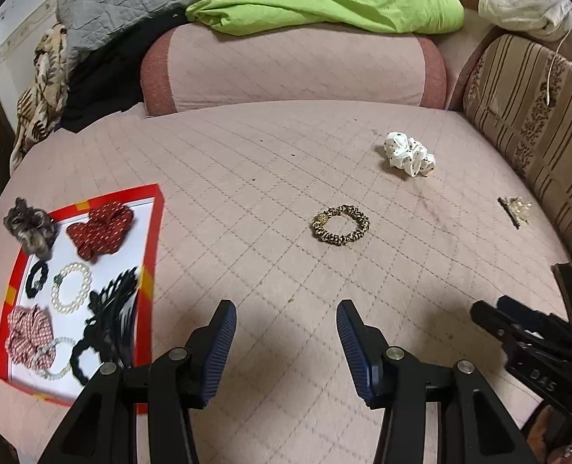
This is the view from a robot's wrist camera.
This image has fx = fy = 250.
<question>Now determine: the red tray at pixel <150, 255> or the spot at pixel <442, 356>, which is farther from the camera?</question>
<answer>the red tray at pixel <150, 255></answer>
<question>Check whether the distance from the camera to the spot at pixel <399, 303> exceeds 44 centimeters.</question>
<answer>no</answer>
<question>Please report the distance between the lens and the spot at pixel <112, 219>. Answer in cm.</question>
<answer>24.5 centimeters</answer>
